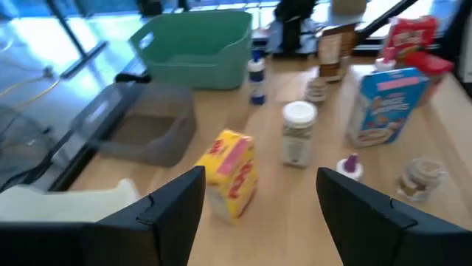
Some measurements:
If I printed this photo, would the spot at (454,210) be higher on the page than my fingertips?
no

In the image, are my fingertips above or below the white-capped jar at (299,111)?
below

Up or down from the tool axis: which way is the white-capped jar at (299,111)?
down

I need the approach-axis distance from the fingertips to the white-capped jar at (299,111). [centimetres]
23.1

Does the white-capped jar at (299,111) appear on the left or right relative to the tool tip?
right

